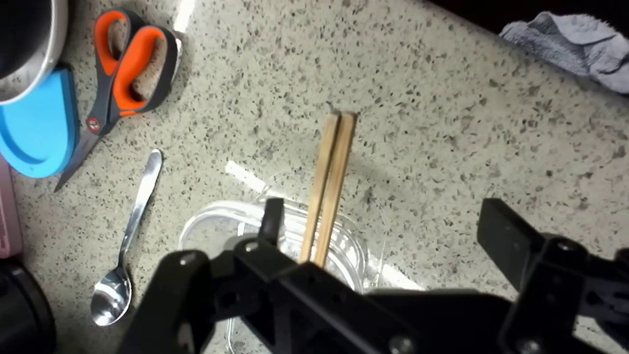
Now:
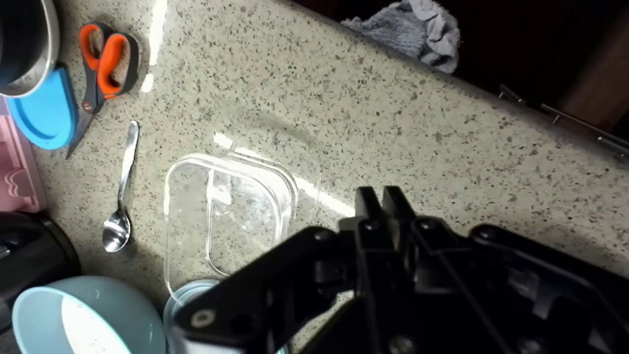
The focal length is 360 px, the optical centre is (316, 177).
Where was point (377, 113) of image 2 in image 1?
[549, 172]
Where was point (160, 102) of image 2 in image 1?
[199, 127]
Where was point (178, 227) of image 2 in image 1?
hidden
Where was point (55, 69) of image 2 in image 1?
[54, 70]
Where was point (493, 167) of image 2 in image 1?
out of view
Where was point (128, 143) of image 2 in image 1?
[144, 179]
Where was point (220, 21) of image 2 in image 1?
[307, 18]
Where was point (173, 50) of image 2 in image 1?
[228, 56]
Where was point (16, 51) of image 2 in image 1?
[0, 38]
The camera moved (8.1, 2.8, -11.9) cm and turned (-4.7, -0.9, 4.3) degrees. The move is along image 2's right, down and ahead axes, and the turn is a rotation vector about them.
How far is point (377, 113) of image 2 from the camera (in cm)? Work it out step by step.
In image 1: (549, 172)
Lens distortion: small
With the camera's turn undone = (549, 172) rotated by (4.7, 0.9, -4.3) degrees = (557, 124)
Parallax in x = 557 − 377 = 180 px
Pixels from centre = 557 − 316 = 241 px
Depth = (focal length × move right − pixels from centre × move ahead) / parallax = (360 × 8.1 − 241 × (-11.9)) / 180 = (2916 − (-2867.9)) / 180 = 5783.9 / 180 = 32.1 cm
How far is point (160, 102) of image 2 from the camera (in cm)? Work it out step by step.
In image 1: (199, 127)
Lens distortion: small
With the camera's turn undone = (199, 127) rotated by (4.7, 0.9, -4.3) degrees = (199, 106)
Parallax in x = 199 − 160 = 39 px
Pixels from centre = 199 − 316 = -117 px
Depth = (focal length × move right − pixels from centre × move ahead) / parallax = (360 × 8.1 − (-117) × (-11.9)) / 39 = (2916 − 1392.3) / 39 = 1523.7 / 39 = 39.1 cm
